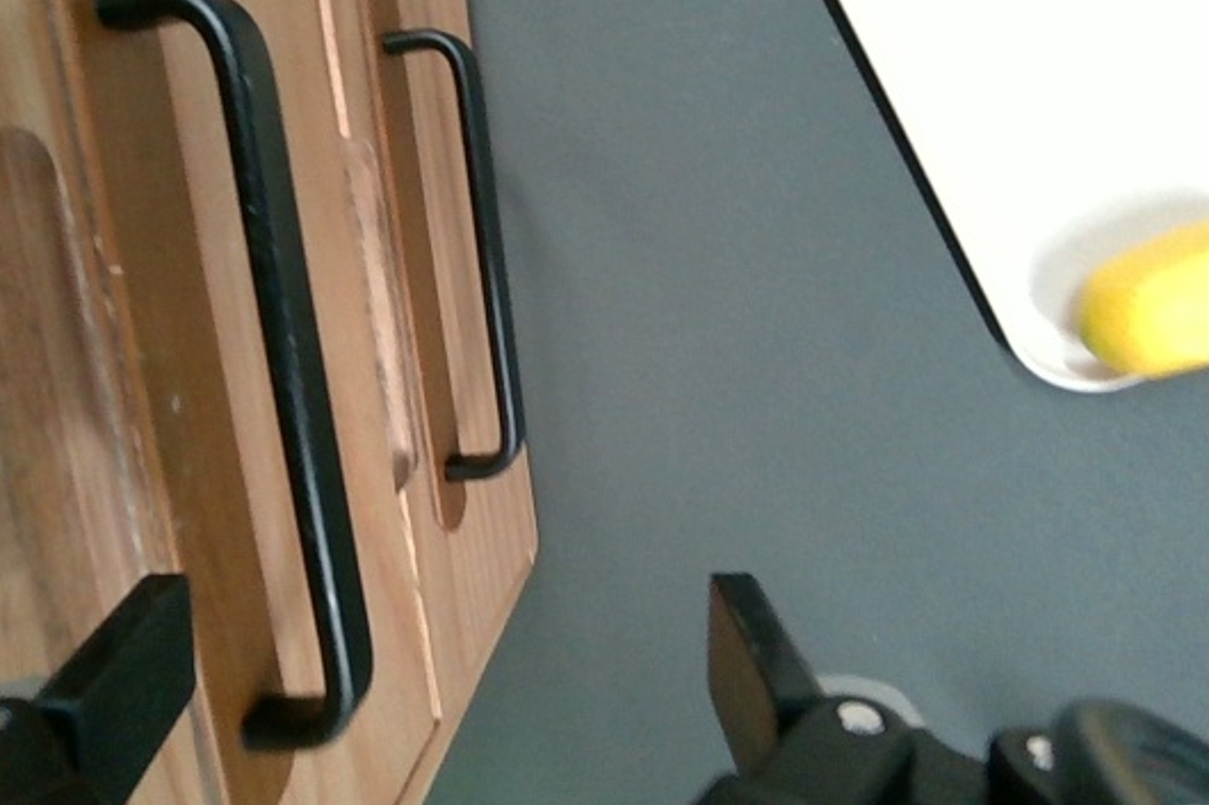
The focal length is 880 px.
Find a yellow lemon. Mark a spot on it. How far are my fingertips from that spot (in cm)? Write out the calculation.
Where the fingertips would meet: at (441, 590), depth ≈ 15.5 cm
Yellow lemon: at (1148, 304), depth ≈ 34.2 cm
Ahead = object depth - fingertip depth = 34.2 - 15.5 = 18.7 cm
Right of the fingertips ≈ 26.6 cm
Down from the fingertips ≈ -4.7 cm
Straight-line distance = √(ahead² + right² + down²) = √(18.7² + 26.6² + (-4.7)²) = 32.9 cm
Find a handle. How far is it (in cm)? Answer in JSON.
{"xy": [286, 721], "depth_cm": 19.9}
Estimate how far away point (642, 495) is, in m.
0.466
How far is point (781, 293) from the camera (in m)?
0.425
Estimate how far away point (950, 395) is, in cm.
41.2
